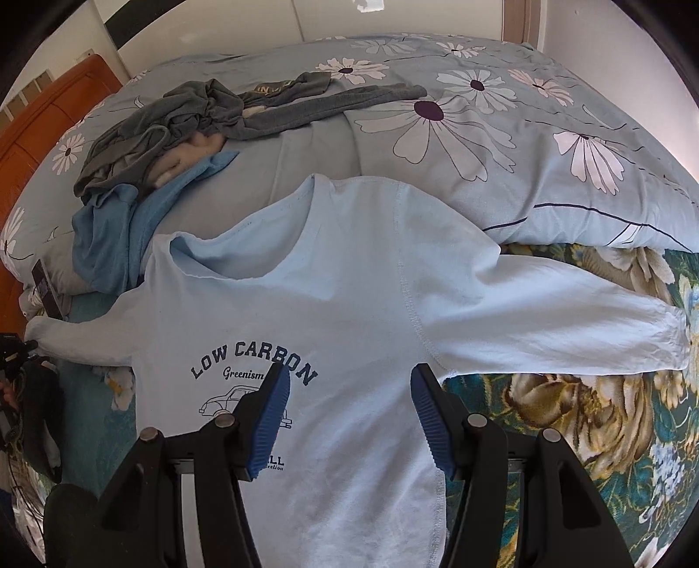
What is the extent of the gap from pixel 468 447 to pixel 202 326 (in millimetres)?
252

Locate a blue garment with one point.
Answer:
[127, 232]

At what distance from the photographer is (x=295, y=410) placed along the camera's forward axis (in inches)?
7.58

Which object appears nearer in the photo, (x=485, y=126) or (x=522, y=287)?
(x=522, y=287)

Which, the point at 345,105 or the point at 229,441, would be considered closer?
the point at 229,441

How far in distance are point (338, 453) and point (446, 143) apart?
0.289 meters

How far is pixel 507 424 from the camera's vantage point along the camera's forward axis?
0.158 m

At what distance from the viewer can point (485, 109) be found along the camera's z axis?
225 millimetres

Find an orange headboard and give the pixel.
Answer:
[48,118]

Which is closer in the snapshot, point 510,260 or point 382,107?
point 510,260

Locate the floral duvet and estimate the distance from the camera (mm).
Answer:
(524, 131), 200 mm

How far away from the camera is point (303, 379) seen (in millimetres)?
200

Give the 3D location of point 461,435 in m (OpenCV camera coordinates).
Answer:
(0.035, 0.042, 0.070)

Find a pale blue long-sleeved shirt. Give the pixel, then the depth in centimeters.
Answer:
[350, 306], 20.6 centimeters

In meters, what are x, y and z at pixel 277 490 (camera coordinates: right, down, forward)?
(-0.057, 0.150, 0.169)

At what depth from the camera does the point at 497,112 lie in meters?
0.223

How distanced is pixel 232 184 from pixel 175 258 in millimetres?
107

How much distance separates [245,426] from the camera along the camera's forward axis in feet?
0.242

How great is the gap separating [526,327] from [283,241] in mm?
224

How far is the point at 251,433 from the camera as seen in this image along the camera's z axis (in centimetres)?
7.1

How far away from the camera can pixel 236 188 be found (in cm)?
26.8
